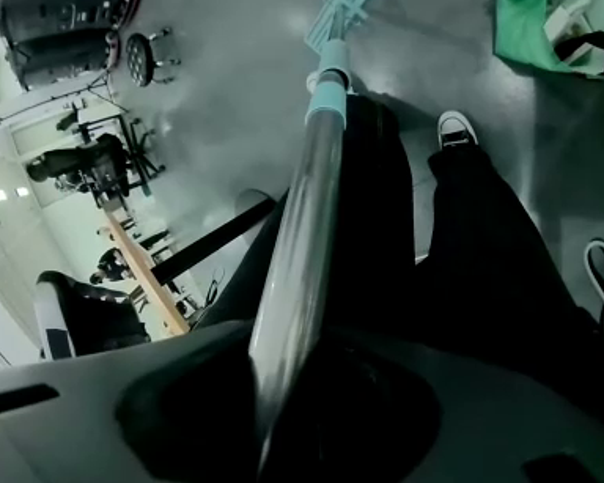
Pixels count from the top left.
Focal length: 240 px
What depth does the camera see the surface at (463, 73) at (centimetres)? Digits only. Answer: 48.5
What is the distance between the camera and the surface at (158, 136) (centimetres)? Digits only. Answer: 178.0
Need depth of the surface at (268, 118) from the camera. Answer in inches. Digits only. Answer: 38.5
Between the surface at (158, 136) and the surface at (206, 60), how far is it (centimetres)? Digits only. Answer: 114.6
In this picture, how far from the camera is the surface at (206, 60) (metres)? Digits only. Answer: 0.969
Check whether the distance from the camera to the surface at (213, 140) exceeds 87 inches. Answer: no
